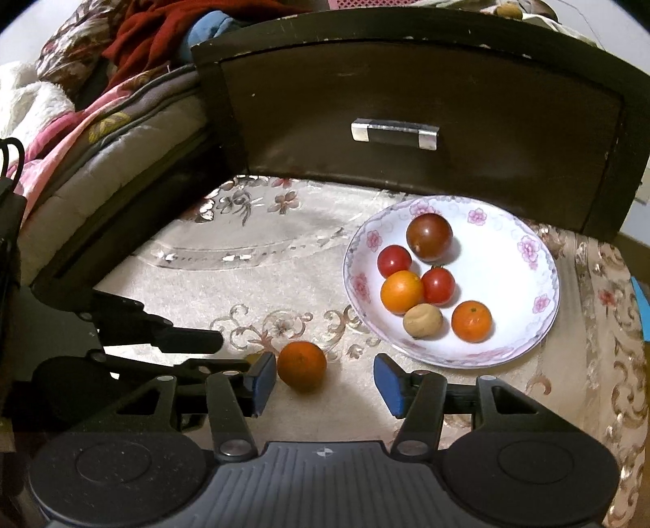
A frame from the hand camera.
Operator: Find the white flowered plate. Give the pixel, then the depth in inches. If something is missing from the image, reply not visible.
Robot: (528, 248), 8.9 inches
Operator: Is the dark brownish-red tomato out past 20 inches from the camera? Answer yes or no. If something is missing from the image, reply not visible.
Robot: No
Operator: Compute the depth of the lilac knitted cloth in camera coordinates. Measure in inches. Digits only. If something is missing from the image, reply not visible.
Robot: not visible
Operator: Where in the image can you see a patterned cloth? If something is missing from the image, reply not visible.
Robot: (244, 284)
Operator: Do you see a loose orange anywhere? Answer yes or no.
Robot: Yes
